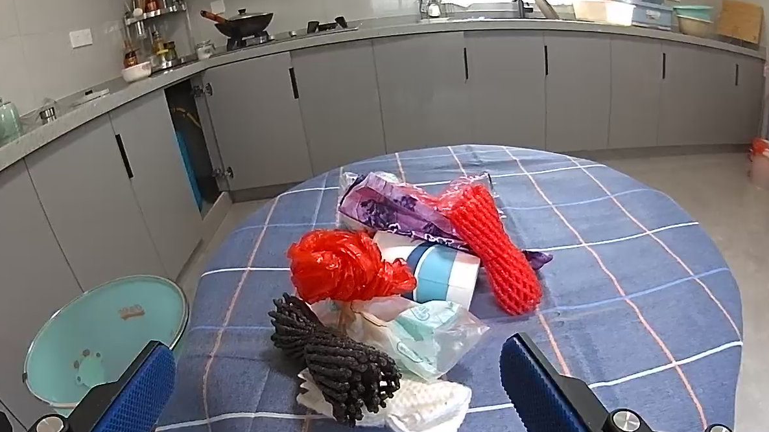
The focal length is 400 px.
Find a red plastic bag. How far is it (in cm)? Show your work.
Position in the image: (345, 267)
Edges: (346, 230), (357, 301)
Span in pixels = sqrt((357 - 346)^2 + (301 - 230)^2) = 72 px
True span ≈ 5.0 cm
Depth = focal length * true span / span in pixels = 400 * 5.0 / 72 = 27.8 cm
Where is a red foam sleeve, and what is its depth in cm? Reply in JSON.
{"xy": [494, 249], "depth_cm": 29.3}
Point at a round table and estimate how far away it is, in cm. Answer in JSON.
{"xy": [629, 256], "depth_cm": 32.7}
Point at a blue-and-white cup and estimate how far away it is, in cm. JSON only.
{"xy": [441, 275], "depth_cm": 29.7}
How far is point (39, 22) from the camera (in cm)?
124.2
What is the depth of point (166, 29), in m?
2.161
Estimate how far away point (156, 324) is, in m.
0.498
